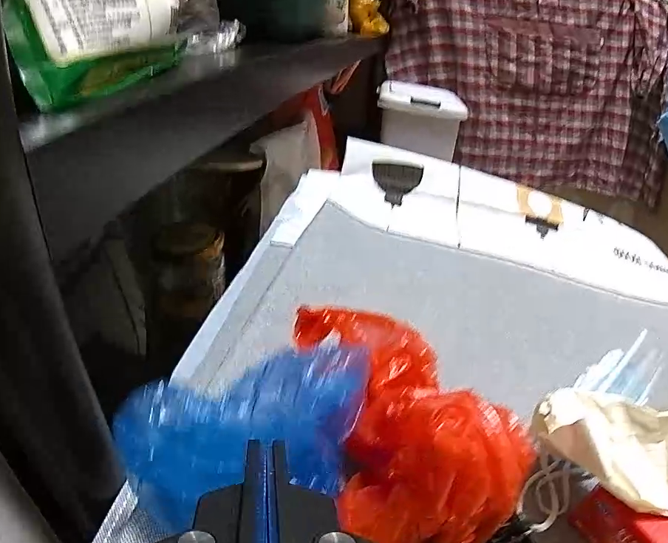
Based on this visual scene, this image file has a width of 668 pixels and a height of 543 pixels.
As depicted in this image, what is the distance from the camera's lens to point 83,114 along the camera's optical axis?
0.140 m

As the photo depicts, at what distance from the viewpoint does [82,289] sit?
352mm

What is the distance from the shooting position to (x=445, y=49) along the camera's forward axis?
3.416ft

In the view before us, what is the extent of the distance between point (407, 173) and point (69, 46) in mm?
381

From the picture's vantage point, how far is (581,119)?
104.2 centimetres

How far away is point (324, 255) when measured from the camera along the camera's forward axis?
0.339 m

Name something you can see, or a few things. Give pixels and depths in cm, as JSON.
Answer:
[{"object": "orange plastic bag", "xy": [423, 450], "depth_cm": 14.1}, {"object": "crumpled blue plastic bag", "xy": [222, 428], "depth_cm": 11.9}]

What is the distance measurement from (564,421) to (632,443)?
0.041 meters

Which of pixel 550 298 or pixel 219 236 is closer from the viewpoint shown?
pixel 550 298

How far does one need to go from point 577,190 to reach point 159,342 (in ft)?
3.866

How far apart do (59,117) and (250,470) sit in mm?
136

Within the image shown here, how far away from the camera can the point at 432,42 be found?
3.417 feet

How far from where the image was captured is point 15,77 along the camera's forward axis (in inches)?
5.60

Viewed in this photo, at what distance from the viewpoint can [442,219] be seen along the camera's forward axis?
0.455 meters

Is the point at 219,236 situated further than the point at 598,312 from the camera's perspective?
Yes

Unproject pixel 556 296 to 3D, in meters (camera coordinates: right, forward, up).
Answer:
(0.194, 0.363, -0.015)

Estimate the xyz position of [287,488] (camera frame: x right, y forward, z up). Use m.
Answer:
(-0.009, 0.091, -0.047)

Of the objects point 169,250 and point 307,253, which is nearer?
point 307,253
